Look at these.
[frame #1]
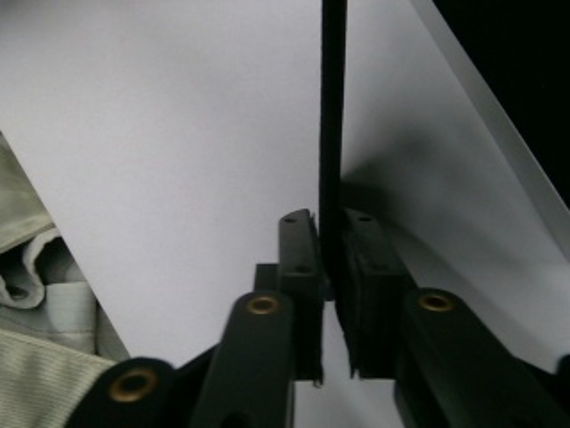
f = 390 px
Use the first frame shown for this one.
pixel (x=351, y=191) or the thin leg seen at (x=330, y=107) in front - the thin leg seen at (x=330, y=107)
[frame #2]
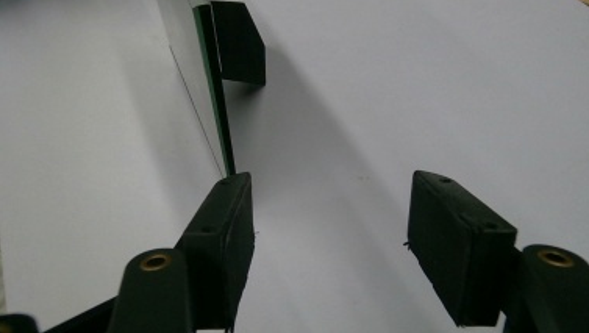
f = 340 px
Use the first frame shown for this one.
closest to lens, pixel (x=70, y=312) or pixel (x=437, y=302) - pixel (x=437, y=302)
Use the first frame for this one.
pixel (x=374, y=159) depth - 146 mm
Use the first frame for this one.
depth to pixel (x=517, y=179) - 129 mm
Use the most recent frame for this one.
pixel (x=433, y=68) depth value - 276 mm
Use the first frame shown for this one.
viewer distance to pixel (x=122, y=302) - 156 mm
